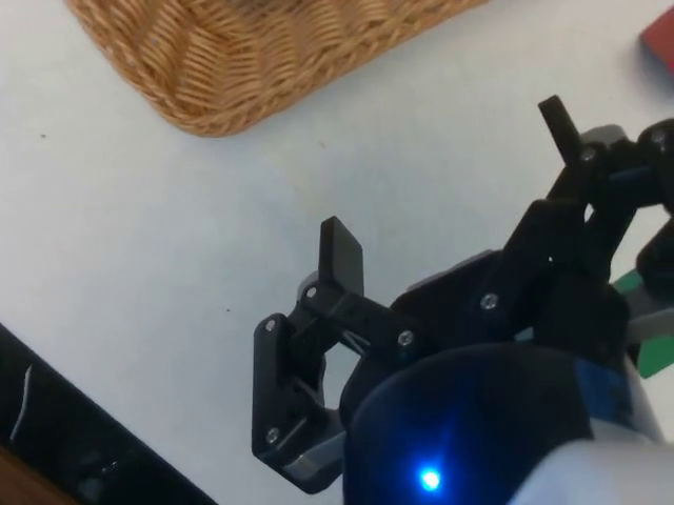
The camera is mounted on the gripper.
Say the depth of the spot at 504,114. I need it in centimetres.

40.2

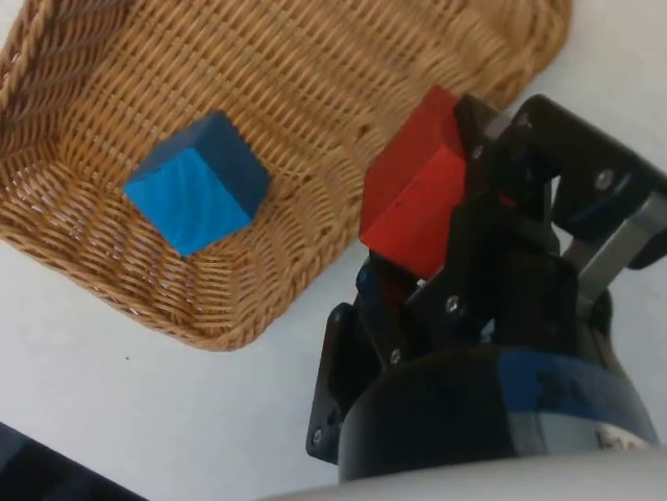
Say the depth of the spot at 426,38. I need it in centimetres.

31.3

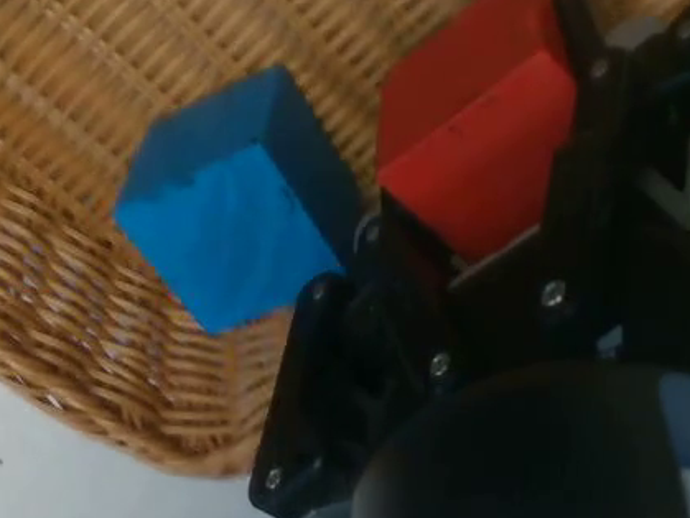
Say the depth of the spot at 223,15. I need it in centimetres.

29.3

